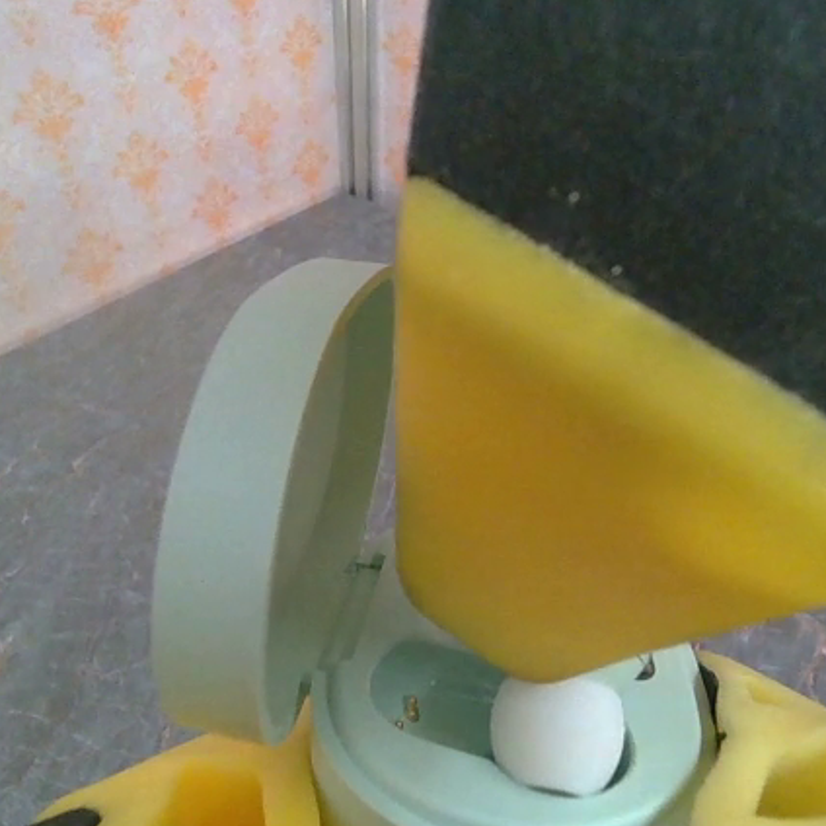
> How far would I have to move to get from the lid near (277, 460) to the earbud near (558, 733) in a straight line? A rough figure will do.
around 3cm
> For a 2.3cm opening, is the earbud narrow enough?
yes
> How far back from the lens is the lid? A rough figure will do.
around 5cm
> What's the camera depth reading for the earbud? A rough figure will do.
around 6cm
